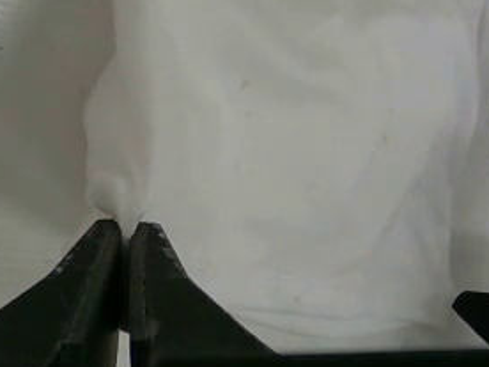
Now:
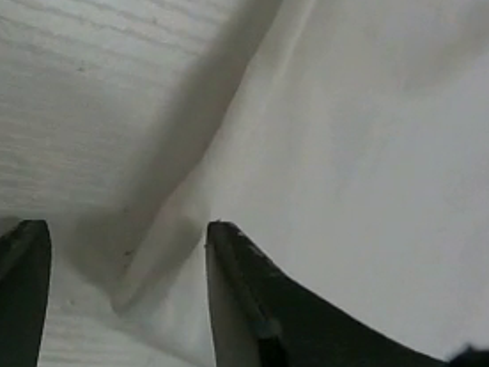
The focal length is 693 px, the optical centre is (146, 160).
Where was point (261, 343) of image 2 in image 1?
on the gripper
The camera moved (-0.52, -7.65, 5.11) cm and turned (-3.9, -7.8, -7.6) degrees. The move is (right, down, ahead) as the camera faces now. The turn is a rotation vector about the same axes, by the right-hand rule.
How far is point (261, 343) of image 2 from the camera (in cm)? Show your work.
Match in image 1: it moves with the camera, so can't triangulate
Depth ≈ 8.2 cm
